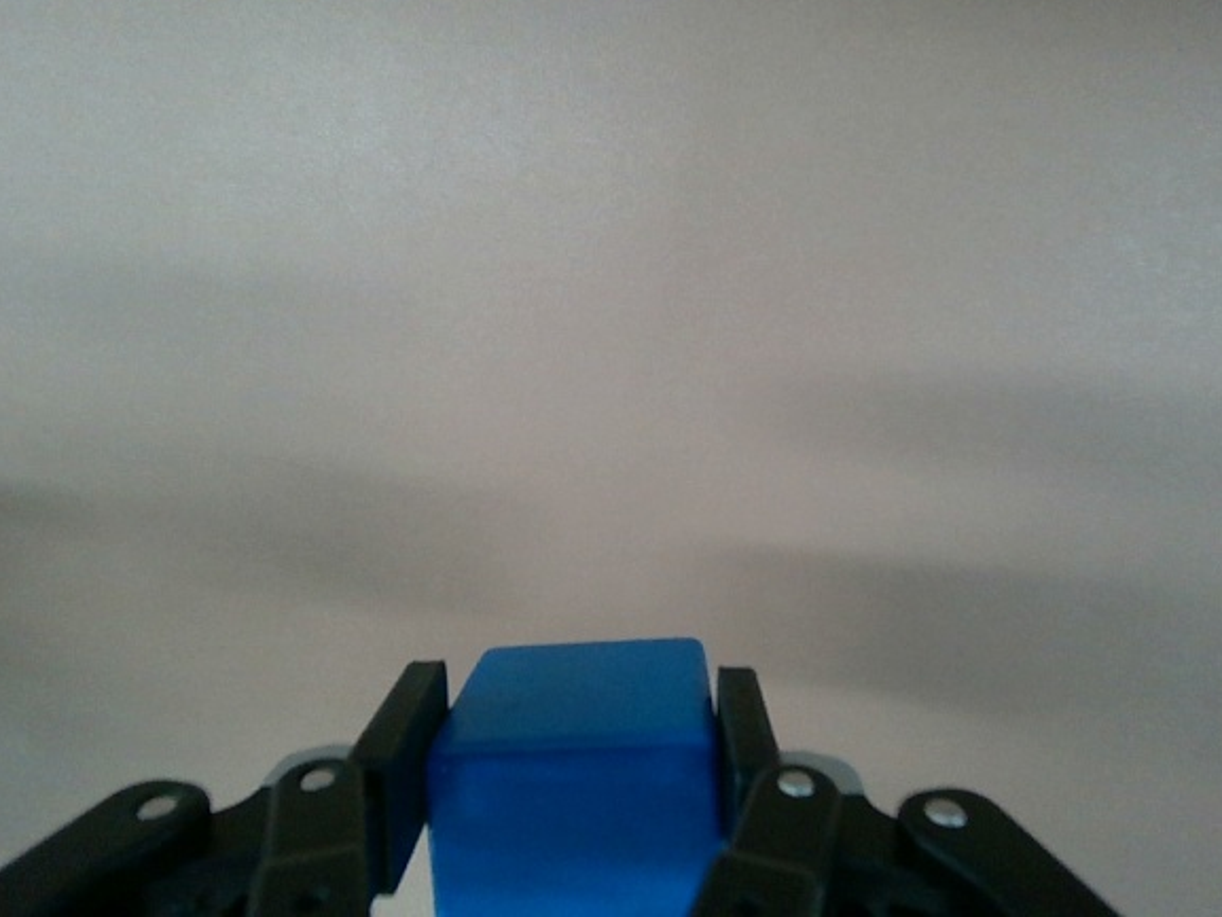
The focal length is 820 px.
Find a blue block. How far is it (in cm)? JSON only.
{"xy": [572, 763], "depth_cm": 13.4}
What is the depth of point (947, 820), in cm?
10.4
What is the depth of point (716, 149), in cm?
30.9
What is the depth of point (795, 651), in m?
0.342
